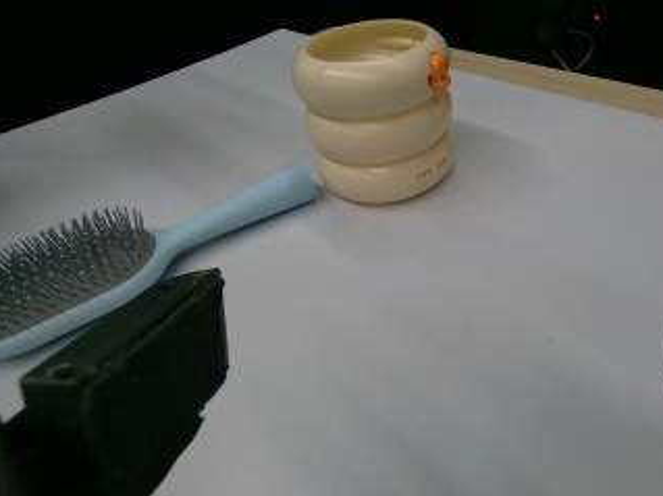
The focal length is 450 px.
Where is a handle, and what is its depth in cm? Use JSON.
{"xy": [283, 191], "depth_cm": 31.3}
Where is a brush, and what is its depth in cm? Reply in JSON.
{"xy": [46, 285], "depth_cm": 26.6}
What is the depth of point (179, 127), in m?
0.466
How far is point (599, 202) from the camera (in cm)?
29.3
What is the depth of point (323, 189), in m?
0.344
